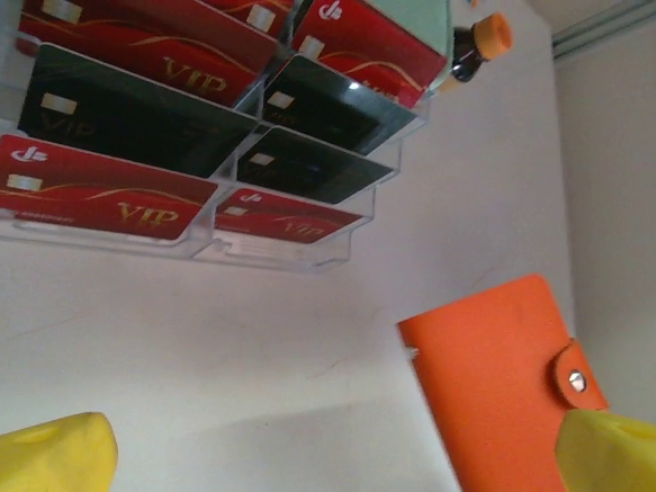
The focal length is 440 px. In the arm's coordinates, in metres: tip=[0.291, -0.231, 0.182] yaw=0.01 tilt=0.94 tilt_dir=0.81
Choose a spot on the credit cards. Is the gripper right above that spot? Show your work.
Credit cards: pixel (135, 124)
Going straight down, the gripper lands at: (100, 386)
Offset right in the image ≈ -0.009 m (measured in the arm's xy plane; from this camera angle, the point appears right of the landing spot)
Offset up in the image ≈ 0.112 m
Image right, in the arm's axes = (cos(yaw), sin(yaw)) = (cos(0.01), sin(0.01)) = (1.000, 0.010)
Image up, in the arm's axes = (-sin(yaw), cos(yaw)) = (-0.010, 1.000)
Move = offset right × image right + offset up × image up = -0.009 × (1.000, 0.010) + 0.112 × (-0.010, 1.000) = (-0.010, 0.112) m
Goal = tip + move = (0.291, -0.231) + (-0.010, 0.112) = (0.281, -0.119) m
Length of the move = √((-0.010)² + 0.112²) = 0.112 m
Lined up (within 0.02 m)? 0.112 ≥ 0.02, so no
